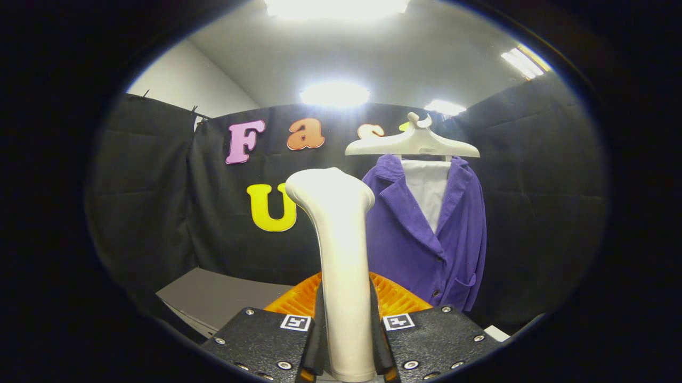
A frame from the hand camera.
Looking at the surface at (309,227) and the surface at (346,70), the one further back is the surface at (346,70).
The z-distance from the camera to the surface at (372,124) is 994mm.
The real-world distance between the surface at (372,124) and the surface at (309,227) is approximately 801mm.
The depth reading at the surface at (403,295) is 91mm.
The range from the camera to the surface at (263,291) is 410mm.
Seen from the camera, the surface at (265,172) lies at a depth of 911mm.
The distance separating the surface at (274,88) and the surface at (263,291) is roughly 2824mm.
